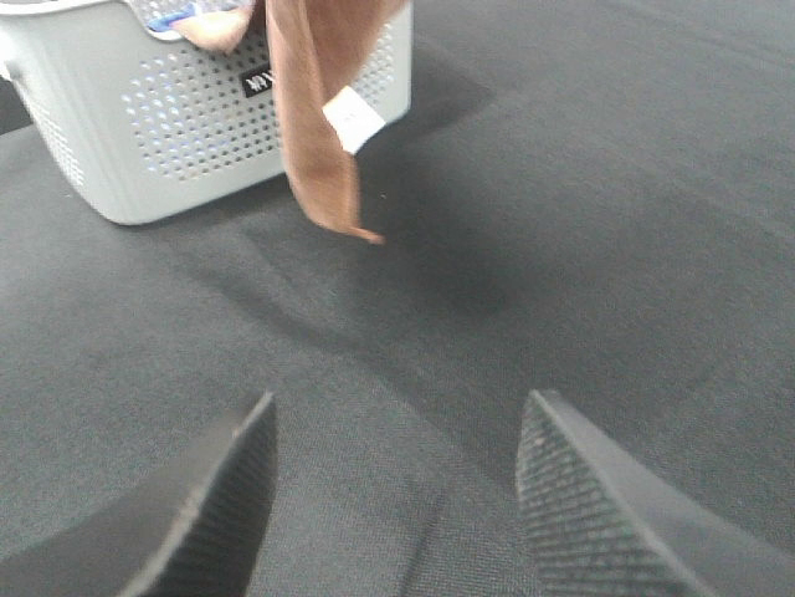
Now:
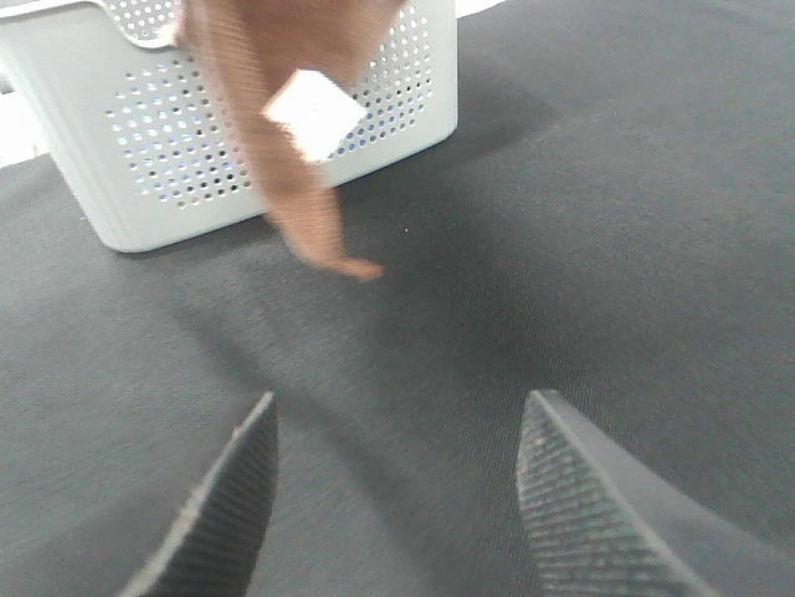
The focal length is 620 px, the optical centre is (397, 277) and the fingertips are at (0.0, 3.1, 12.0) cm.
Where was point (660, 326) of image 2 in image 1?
[595, 260]
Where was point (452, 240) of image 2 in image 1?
[424, 204]
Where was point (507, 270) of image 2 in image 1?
[474, 226]
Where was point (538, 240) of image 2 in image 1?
[494, 201]
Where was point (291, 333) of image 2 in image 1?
[304, 284]
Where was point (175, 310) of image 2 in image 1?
[191, 272]
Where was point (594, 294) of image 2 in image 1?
[543, 239]
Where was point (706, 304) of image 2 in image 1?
[626, 243]
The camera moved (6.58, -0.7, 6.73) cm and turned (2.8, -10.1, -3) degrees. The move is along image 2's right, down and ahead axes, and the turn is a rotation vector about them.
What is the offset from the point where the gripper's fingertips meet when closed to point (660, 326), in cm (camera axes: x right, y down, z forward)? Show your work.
In image 1: (595, 260)
Lens distortion: small
With the camera's turn undone = (595, 260) rotated by (-2.8, 10.1, 3) degrees = (724, 304)
Shift in x = 724 - 660 = 64 px
Pixels from centre = 724 - 397 = 327 px
Depth = (focal length * move right - pixels from centre * move ahead) / shift = (620 * 6.58 - 327 * 6.73) / 64 = (4079.6 - 2200.71) / 64 = 1878.89 / 64 = 29.4 cm
Right of the camera ≈ 12.3 cm
Down from the camera ≈ 2.3 cm
From the fingertips = (right, down, depth) - fingertips = (12.3, 2.3, 29.4) - (0.0, 3.1, 12.0) = (12.3, -0.8, 17.4) cm
Between the fingers? no
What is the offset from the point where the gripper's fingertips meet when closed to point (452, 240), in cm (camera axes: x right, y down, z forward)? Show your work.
In image 1: (424, 204)
Lens distortion: small
With the camera's turn undone = (424, 204) rotated by (-2.8, 10.1, 3) degrees = (538, 238)
Shift in x = 538 - 452 = 86 px
Pixels from centre = 538 - 397 = 141 px
Depth = (focal length * move right - pixels from centre * move ahead) / shift = (620 * 6.58 - 141 * 6.73) / 86 = (4079.6 - 948.93) / 86 = 3130.67 / 86 = 36.4 cm
Right of the camera = (x - centre x) * depth / focal length = (452 - 397) * 36.4 / 620 = 3.2 cm
Down from the camera = (y - centre y) * depth / focal length = (240 - 277) * 36.4 / 620 = -2.2 cm
From the fingertips = (right, down, depth) - fingertips = (3.2, -2.2, 36.4) - (0.0, 3.1, 12.0) = (3.2, -5.3, 24.4) cm
Between the fingers? no
